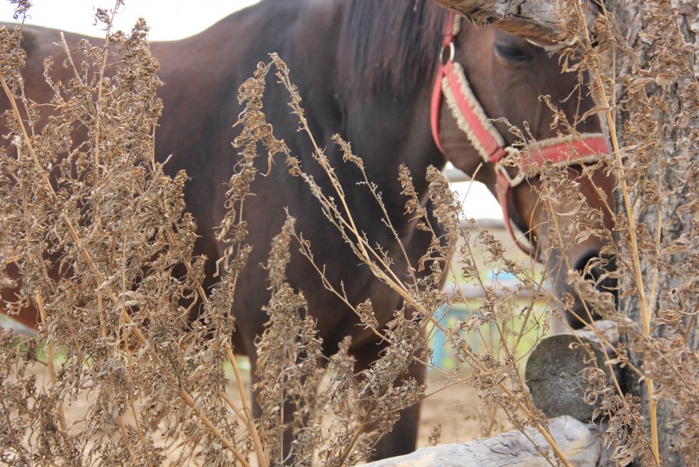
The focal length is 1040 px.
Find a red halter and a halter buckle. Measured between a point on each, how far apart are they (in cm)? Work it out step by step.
Red halter: at (491, 137), depth ≈ 169.9 cm
Halter buckle: at (506, 174), depth ≈ 166.4 cm
Difference in the image plane ≈ 6.5 cm
Depth difference = 169.9 - 166.4 = 3.5 cm
Total distance = √(difference in the image plane² + depth difference²) = √(6.5² + 3.5²) = 7.4 cm
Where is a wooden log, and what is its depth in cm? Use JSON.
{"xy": [565, 372], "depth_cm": 147.3}
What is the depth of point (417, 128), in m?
1.82
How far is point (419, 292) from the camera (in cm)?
125.6
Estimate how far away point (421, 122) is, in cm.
182.2
